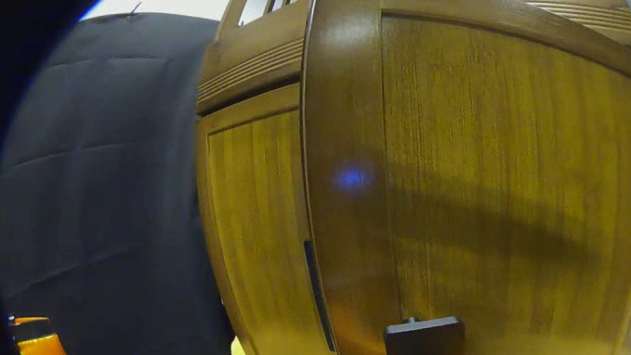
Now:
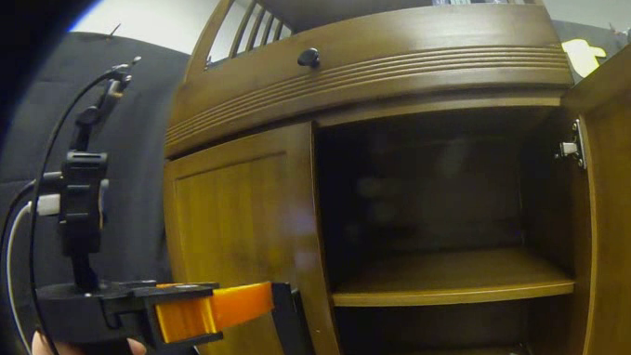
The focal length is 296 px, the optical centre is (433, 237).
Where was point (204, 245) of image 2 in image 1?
[236, 202]
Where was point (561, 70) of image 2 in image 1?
out of view
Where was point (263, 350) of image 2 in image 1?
[295, 312]
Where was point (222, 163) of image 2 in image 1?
[257, 115]
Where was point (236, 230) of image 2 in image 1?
[271, 185]
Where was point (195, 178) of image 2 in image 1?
[227, 133]
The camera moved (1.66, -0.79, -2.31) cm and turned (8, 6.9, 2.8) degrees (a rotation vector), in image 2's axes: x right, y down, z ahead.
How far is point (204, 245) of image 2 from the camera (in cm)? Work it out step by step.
Same point in image 1: (236, 202)
Lens distortion: too large to triangulate
Depth ≈ 30.4 cm
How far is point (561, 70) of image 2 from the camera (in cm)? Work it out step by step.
Same point in image 1: out of view, so can't triangulate
Depth ≈ 24.8 cm
